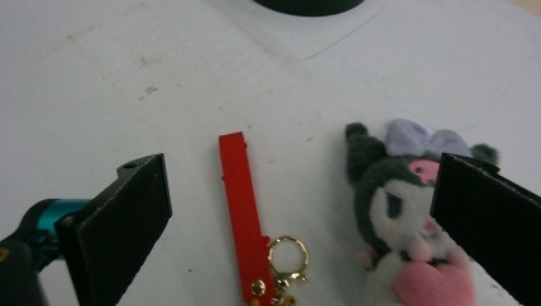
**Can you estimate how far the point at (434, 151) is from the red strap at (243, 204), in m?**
Approximately 0.111 m.

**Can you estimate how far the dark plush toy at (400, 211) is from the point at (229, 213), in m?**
Approximately 0.096 m.

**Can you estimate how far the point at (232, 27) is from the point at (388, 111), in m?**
Approximately 0.154 m.

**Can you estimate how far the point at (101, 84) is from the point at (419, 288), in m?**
Approximately 0.244 m.

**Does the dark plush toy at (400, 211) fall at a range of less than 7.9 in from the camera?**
yes

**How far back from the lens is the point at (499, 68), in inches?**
The depth is 9.5 in.

